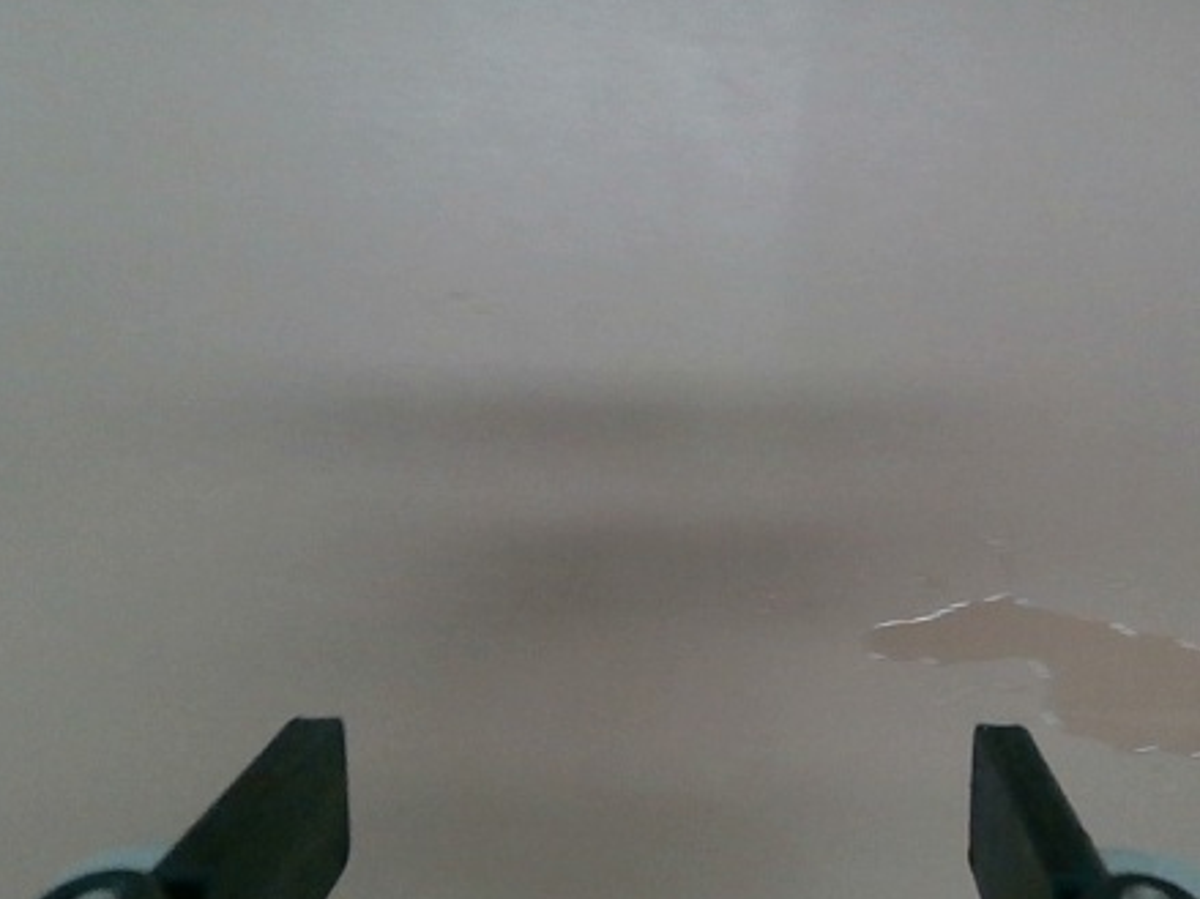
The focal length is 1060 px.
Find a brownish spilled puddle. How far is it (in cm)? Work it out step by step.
Position in the image: (1133, 689)
Edge pixels: (1064, 724), (1082, 619)
Size in the image = sqrt((1082 - 1064)^2 + (724 - 619)^2) = 107 px
Actual size: about 6.0 cm
Depth = focal length * actual size / size in the image = 1060 * 6.0 / 107 = 59.4 cm
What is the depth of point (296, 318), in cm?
52.1
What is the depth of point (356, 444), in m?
0.531
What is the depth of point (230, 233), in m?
0.513
